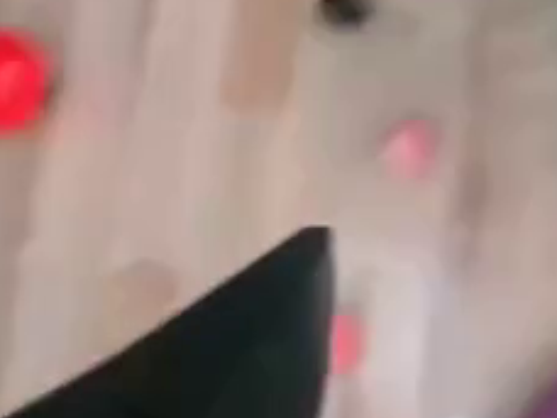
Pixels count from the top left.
closer to viewer the spot at (467, 89) vs the spot at (1, 135) - The spot at (467, 89)
distance from camera to the spot at (216, 84) - 45 cm
depth of the spot at (125, 55) - 47 cm
distance camera to the spot at (230, 167) - 44 cm
